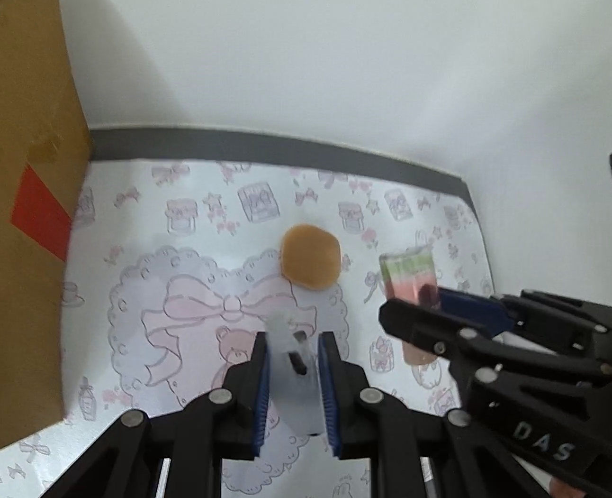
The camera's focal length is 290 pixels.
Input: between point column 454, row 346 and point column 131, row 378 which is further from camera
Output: point column 131, row 378
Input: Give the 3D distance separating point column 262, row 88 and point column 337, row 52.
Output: ~0.082 m
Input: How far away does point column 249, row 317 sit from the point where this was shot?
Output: ~0.245 m
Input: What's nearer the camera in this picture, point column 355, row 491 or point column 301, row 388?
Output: point column 301, row 388
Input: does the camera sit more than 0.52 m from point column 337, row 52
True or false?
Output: false
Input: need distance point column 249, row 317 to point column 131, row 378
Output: ~0.118 m
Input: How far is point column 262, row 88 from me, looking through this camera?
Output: ~0.255 m
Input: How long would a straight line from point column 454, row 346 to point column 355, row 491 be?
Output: ~0.243 m
